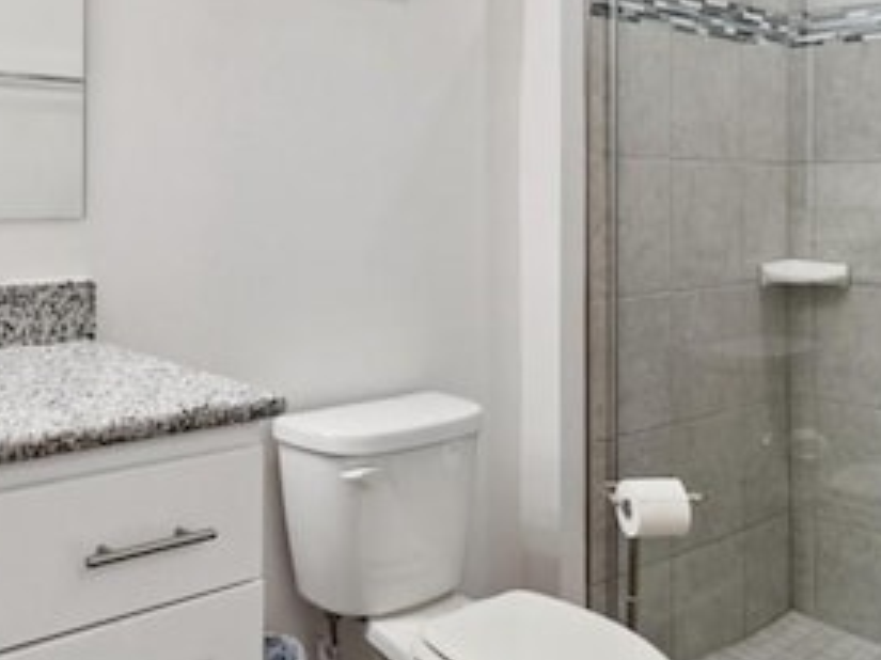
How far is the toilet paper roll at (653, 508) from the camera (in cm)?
187.7
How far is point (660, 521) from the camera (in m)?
2.195
